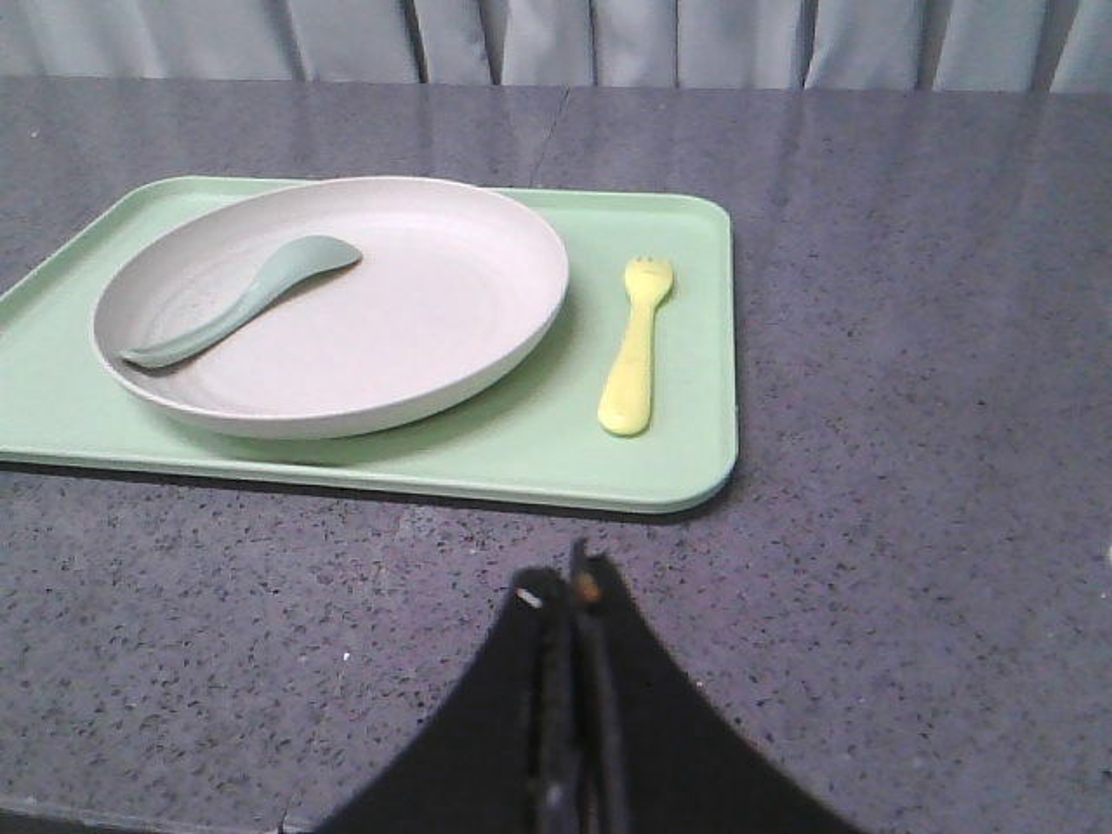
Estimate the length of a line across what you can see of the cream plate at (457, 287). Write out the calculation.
Actual size ≈ 21.4 cm
Edges: (92, 338), (566, 279)
Size in pixels = √((566 - 92)² + (338 - 279)²) = 478 px
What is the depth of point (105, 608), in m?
0.298
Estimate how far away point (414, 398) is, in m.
0.335
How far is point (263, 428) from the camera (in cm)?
32.9
